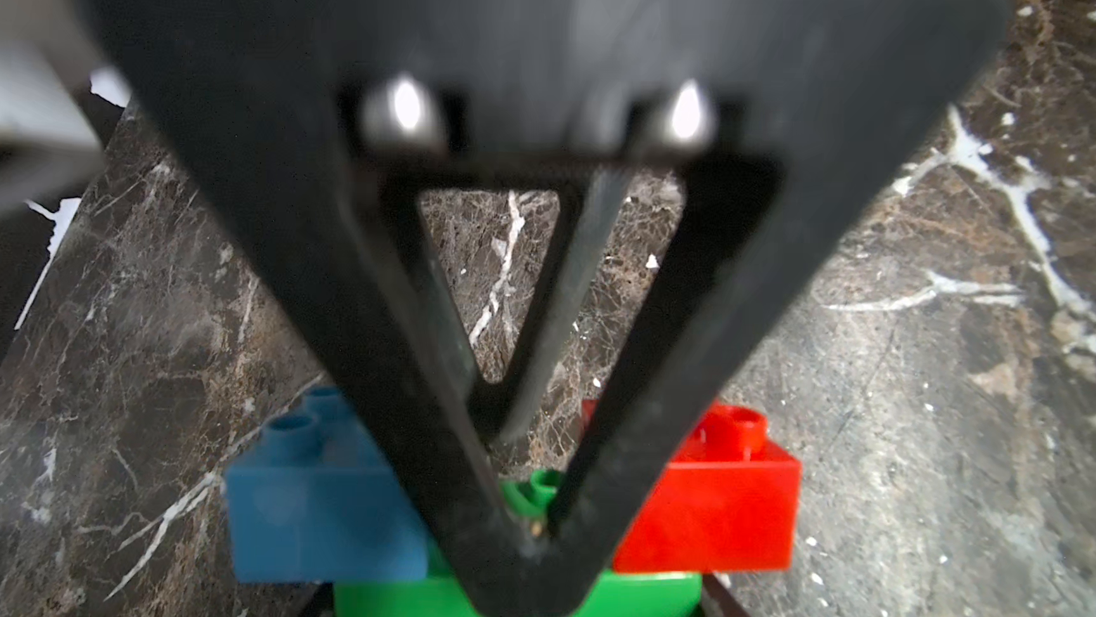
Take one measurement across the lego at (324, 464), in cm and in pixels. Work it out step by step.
Actual span ≈ 3.3 cm
Opposite edges: (321, 390), (330, 581)
Span in the image = √((330 - 321)² + (581 - 390)²) = 191 px
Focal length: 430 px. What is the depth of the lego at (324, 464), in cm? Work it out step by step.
Depth = focal length · actual span / span in the image = 430 · 3.3 / 191 = 7.4 cm
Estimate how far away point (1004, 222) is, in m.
0.189
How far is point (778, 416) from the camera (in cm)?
18.4
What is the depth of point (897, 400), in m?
0.176
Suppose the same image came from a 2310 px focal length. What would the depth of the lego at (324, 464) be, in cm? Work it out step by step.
Depth = focal length · actual span / span in the image = 2310 · 3.3 / 191 = 39.9 cm
